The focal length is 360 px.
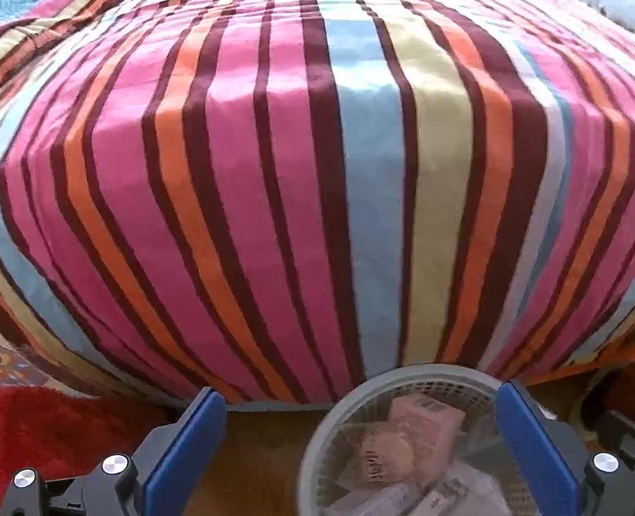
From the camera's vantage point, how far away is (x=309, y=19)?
21.5 cm

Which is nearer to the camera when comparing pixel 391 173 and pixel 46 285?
pixel 391 173

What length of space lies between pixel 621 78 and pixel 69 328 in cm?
50.6

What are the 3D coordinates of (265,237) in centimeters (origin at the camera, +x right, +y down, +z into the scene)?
(-3.0, -1.2, 20.8)

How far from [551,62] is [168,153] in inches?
9.82

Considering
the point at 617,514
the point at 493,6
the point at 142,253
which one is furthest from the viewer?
the point at 493,6

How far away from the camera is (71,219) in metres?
0.19

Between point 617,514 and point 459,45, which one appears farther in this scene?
point 459,45

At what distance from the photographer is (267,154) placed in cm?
17.8

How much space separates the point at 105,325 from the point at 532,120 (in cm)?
32.9

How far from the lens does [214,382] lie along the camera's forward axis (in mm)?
326

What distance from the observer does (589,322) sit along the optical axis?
0.28m

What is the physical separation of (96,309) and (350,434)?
25.4 cm

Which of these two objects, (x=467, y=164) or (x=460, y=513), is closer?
(x=467, y=164)

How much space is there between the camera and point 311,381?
327mm

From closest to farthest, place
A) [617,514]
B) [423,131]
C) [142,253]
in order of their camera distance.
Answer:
[617,514] → [423,131] → [142,253]

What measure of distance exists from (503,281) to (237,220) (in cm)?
18.5

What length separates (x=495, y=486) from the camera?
278mm

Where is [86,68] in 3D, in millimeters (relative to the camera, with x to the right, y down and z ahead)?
(-189, -156, 220)

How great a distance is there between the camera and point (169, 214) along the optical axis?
19.5 cm

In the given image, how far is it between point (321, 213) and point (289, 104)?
62mm

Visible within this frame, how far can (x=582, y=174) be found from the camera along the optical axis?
17.5 centimetres

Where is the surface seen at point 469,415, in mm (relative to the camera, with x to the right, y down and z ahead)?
(166, 173, 350)
